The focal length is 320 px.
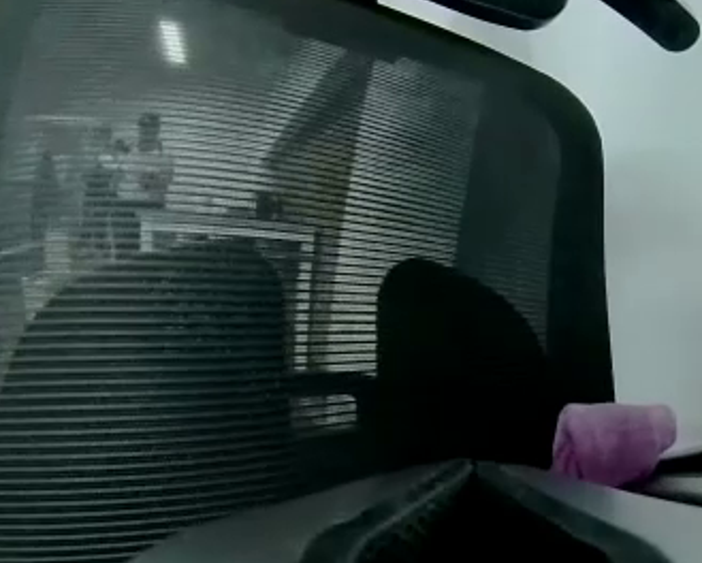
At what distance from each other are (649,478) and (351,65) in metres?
0.315

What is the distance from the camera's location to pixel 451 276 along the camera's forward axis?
17.7cm

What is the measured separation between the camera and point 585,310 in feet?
0.640

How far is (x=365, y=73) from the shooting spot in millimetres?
191

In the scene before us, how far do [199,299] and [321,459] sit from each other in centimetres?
9.2

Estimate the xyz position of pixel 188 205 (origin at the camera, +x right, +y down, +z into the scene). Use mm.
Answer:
(-82, -38, 166)

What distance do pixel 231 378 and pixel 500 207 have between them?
184 mm

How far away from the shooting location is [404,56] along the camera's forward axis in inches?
7.91

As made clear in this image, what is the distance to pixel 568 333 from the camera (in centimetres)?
18.8

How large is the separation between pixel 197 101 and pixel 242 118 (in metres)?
0.027

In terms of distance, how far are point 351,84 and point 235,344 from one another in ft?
0.518

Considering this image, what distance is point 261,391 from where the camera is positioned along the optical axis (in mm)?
151

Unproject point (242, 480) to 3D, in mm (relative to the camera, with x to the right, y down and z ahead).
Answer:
(-58, 92, 145)

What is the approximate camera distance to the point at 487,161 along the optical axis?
0.200 meters

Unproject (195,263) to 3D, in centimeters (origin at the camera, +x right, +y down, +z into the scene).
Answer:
(-7.4, -0.9, 15.8)

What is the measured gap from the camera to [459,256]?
18.1 centimetres

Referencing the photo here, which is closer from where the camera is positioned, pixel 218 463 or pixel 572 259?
pixel 218 463

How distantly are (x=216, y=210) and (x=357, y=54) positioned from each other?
12.9cm

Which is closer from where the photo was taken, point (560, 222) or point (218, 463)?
point (218, 463)

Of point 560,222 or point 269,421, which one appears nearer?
point 269,421

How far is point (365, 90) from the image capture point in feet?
0.619
